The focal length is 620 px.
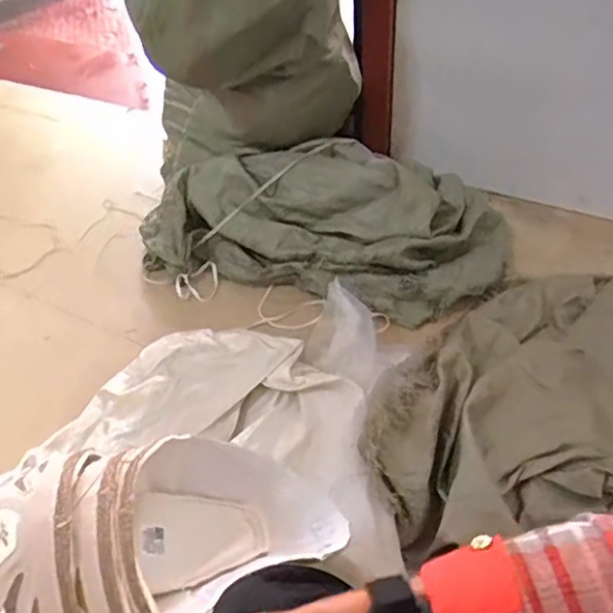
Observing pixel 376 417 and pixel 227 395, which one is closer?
pixel 376 417

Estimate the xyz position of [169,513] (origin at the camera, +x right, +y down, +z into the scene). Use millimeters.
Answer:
(-119, 180, 536)

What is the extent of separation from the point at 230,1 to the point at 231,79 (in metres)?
0.18

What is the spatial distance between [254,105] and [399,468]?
0.83 metres

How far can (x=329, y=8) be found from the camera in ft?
3.99

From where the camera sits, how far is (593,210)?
1533 millimetres

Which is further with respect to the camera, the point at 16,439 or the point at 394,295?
the point at 394,295

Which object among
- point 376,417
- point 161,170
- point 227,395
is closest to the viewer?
point 376,417

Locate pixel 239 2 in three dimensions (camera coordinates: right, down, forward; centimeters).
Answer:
(-11.7, -53.2, 108.0)

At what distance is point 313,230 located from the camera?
127.2 cm

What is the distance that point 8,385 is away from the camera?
3.724 ft

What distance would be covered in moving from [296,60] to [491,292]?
1.985ft

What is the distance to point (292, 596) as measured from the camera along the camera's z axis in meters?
0.45

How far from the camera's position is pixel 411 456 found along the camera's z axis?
0.85 metres

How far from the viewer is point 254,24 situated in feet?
3.69

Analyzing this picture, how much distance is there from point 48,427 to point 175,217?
505 mm

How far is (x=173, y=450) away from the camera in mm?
548

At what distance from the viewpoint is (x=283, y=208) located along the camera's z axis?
126.3 centimetres

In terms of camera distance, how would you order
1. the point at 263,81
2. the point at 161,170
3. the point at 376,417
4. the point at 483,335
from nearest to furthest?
the point at 376,417 < the point at 483,335 < the point at 263,81 < the point at 161,170

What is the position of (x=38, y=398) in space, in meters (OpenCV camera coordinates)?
(-0.485, 0.167, 1.118)

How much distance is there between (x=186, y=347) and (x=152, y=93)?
5.793ft

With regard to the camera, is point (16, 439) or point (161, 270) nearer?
point (16, 439)

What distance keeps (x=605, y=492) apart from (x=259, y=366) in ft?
1.79
